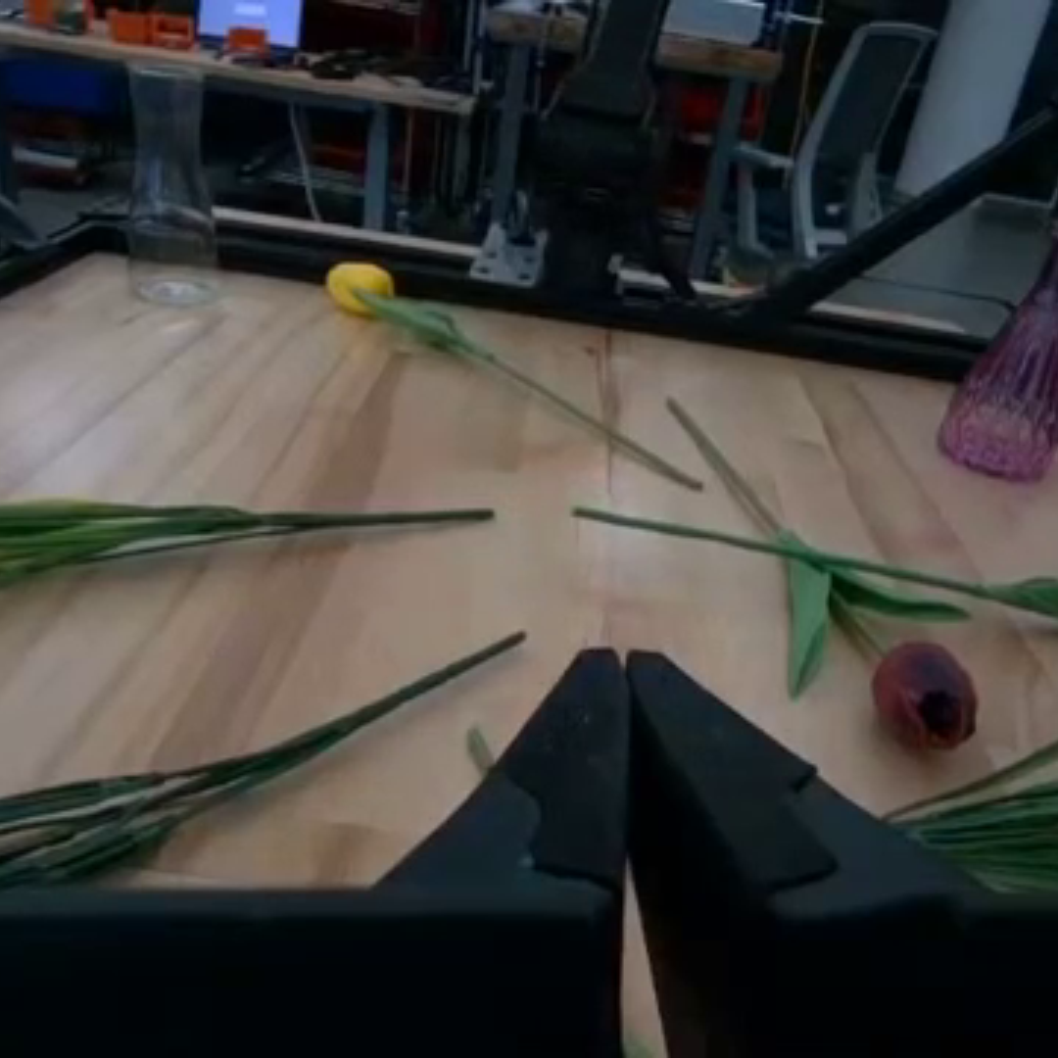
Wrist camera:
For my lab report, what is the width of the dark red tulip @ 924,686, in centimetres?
Around 3.3 cm.
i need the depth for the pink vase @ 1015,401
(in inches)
Around 23.2 in.
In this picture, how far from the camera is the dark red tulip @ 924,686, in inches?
Around 12.8 in.
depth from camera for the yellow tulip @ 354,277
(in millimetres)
Around 670 mm.
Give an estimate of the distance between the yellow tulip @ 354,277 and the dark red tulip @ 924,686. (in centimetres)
Around 49.4 cm.
